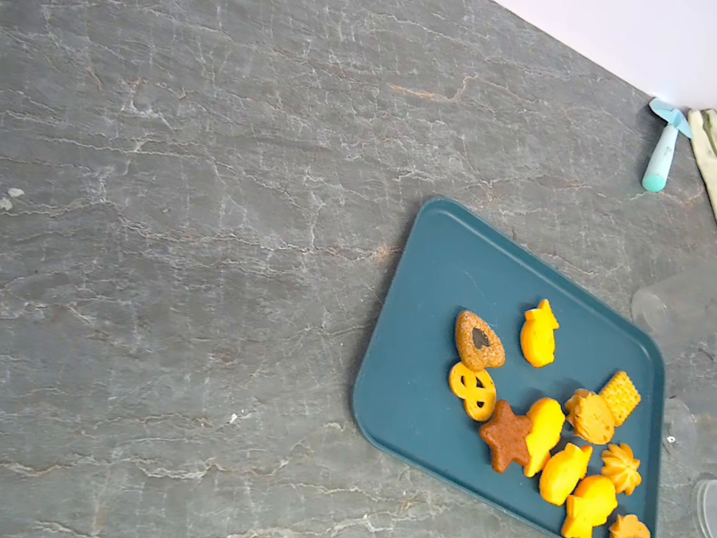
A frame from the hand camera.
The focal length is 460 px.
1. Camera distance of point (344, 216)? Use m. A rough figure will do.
0.39m
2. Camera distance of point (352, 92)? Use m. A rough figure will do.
0.44m
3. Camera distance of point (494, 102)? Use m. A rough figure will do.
0.51m
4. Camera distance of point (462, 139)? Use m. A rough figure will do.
0.47m
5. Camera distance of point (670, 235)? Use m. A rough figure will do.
0.56m
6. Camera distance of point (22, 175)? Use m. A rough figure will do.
0.31m
